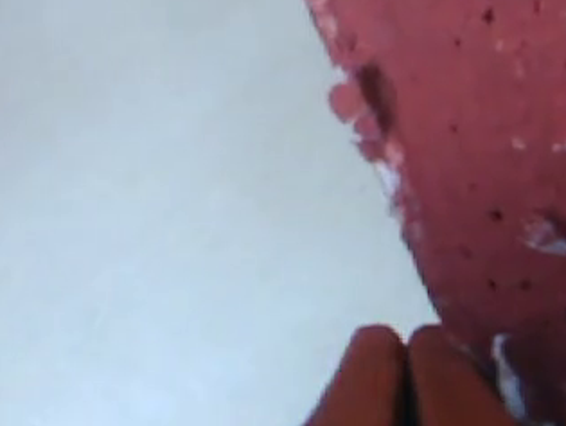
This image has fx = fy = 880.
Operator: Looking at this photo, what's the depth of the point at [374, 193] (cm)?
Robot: 27.2 cm.
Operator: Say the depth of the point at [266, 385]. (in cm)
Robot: 28.7 cm.
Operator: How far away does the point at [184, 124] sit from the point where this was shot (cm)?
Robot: 28.5 cm.
